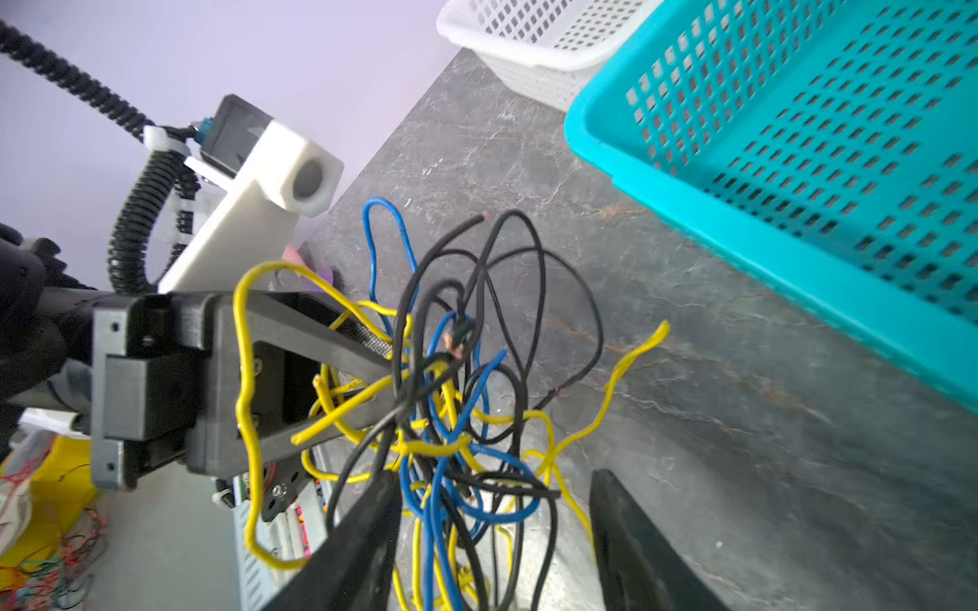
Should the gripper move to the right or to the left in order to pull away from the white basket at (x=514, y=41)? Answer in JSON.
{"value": "left"}
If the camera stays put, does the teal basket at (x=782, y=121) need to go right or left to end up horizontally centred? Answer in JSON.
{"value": "left"}
